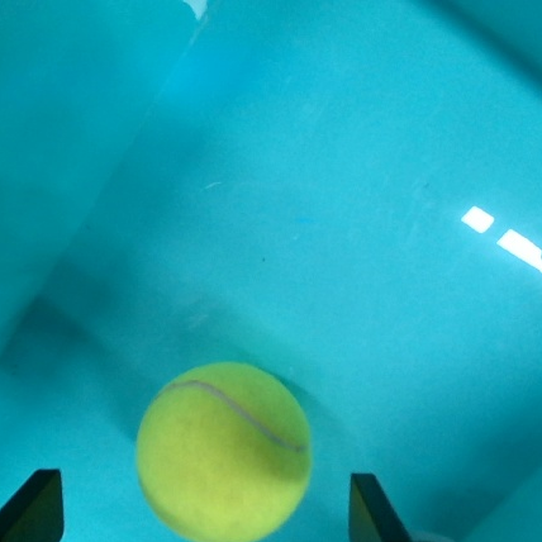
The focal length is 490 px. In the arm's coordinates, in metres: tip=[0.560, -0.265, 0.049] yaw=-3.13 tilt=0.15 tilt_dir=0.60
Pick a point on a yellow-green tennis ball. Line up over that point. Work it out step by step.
Yellow-green tennis ball: pixel (223, 436)
Where the gripper would land: (210, 484)
Error right in the picture ≈ 0.006 m
Error up in the picture ≈ 0.021 m
Picture right, in the arm's axes = (cos(yaw), sin(yaw)) = (cos(-3.13), sin(-3.13)) = (-1.000, -0.012)
Picture up, in the arm's axes = (-sin(yaw), cos(yaw)) = (0.012, -1.000)
Move = error right × picture right + error up × picture up = 0.006 × (-1.000, -0.012) + 0.021 × (0.012, -1.000) = (-0.006, -0.021) m
New position = tip + move = (0.560, -0.265) + (-0.006, -0.021) = (0.554, -0.286) m
Length of the move = √((-0.006)² + (-0.021)²) = 0.022 m
Lined up already (within 0.02 m)? 0.022 ≥ 0.02, so no
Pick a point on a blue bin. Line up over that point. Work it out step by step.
Blue bin: pixel (370, 201)
Where the gripper would land: (210, 484)
Error right in the picture ≈ 0.055 m
Error up in the picture ≈ 0.092 m
Picture right, in the arm's axes = (cos(yaw), sin(yaw)) = (cos(-3.13), sin(-3.13)) = (-1.000, -0.012)
Picture up, in the arm's axes = (-sin(yaw), cos(yaw)) = (0.012, -1.000)
Move = error right × picture right + error up × picture up = 0.055 × (-1.000, -0.012) + 0.092 × (0.012, -1.000) = (-0.054, -0.093) m
New position = tip + move = (0.560, -0.265) + (-0.054, -0.093) = (0.506, -0.358) m
Length of the move = √((-0.054)² + (-0.093)²) = 0.108 m
Lined up already (within 0.02 m)? 0.108 ≥ 0.02, so no
